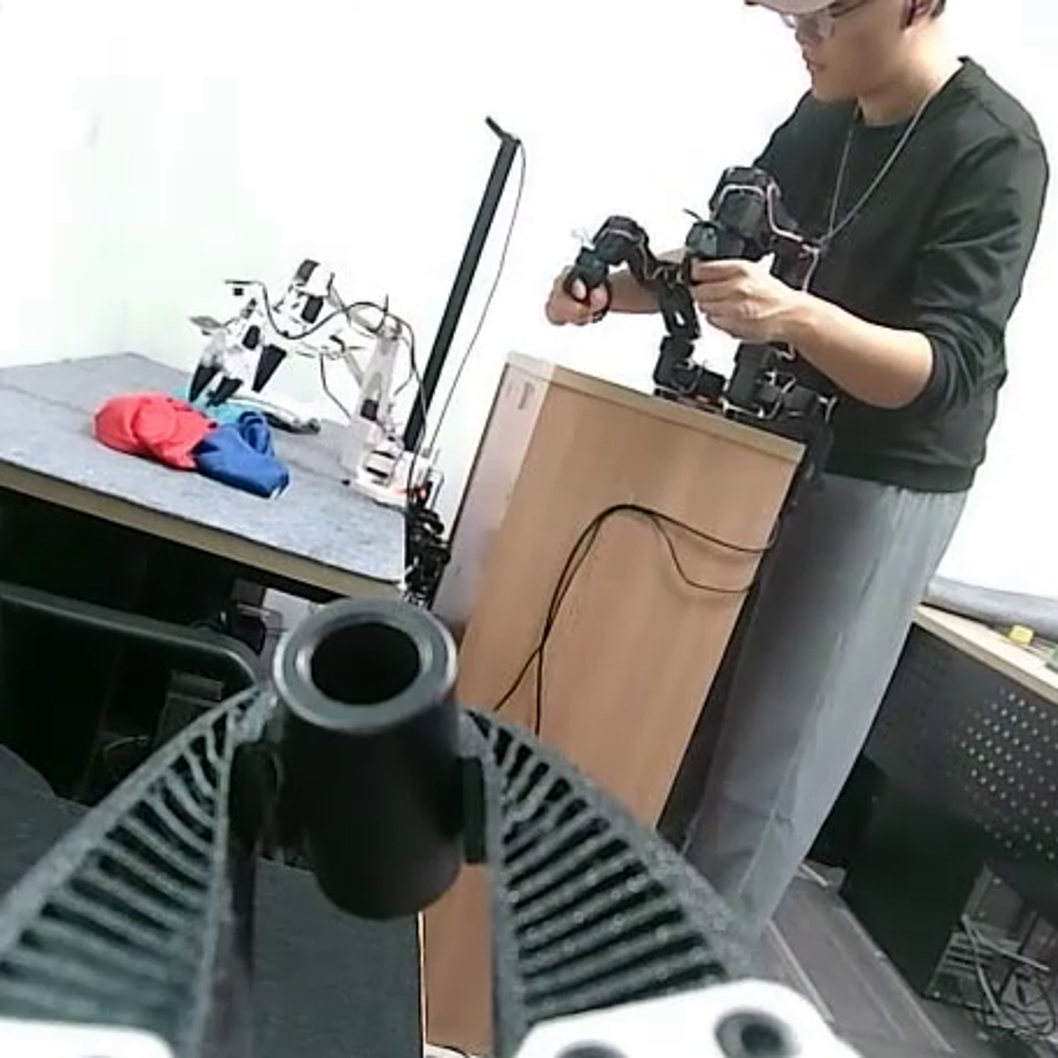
What's the overall length of the sleeve @ (980, 233)?
[A] 0.60 meters [B] 0.33 meters
=> B
I want to know how far the sleeve @ (980, 233) is from the camera.
[A] 1.77 meters [B] 1.23 meters
=> B
